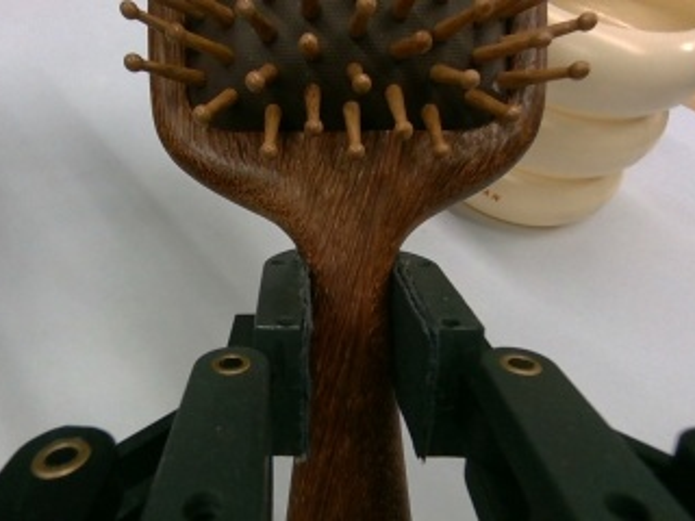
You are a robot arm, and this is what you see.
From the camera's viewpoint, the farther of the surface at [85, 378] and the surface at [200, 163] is the surface at [85, 378].
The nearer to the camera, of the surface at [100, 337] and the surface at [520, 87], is the surface at [520, 87].
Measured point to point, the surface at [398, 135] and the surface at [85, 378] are 15.2 cm apart.
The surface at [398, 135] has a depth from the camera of 8.4 cm.
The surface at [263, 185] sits 8.6 cm from the camera.
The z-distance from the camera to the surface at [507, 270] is 23.4 cm.
